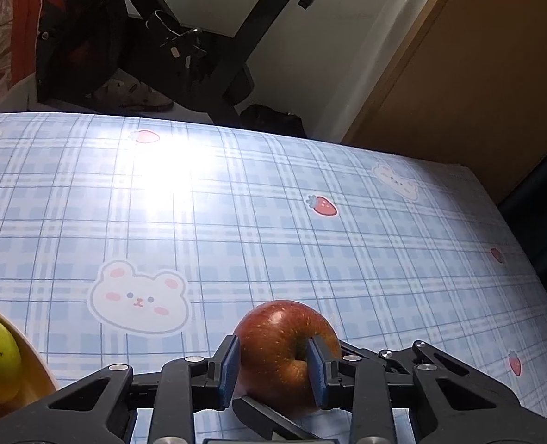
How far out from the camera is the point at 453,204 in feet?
1.350

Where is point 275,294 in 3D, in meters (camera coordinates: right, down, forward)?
(0.001, 0.050, 0.233)

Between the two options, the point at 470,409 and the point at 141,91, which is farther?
the point at 141,91

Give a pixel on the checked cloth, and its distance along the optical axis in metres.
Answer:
[233, 226], 0.260 metres

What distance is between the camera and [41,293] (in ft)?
0.568

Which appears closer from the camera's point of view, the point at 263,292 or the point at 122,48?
the point at 263,292

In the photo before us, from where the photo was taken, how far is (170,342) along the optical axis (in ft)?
0.609

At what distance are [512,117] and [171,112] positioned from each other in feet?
3.247

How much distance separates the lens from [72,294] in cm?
18.1

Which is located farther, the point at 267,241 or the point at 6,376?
the point at 267,241

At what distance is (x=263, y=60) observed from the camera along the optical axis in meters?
1.085

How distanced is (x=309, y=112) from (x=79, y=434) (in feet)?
4.062

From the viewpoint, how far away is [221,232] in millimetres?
252

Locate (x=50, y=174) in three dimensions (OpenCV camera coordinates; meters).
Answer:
(-0.176, -0.043, 0.232)

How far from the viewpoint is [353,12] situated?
2.999ft

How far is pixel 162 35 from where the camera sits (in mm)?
607

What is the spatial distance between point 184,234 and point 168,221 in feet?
0.053

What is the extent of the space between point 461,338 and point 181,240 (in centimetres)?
25.3

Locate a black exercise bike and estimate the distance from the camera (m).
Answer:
(185, 41), 0.620 m

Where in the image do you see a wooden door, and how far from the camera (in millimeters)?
[509, 64], 395 millimeters

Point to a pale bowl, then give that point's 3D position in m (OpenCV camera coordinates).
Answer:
[30,365], at (-0.124, 0.068, 0.133)
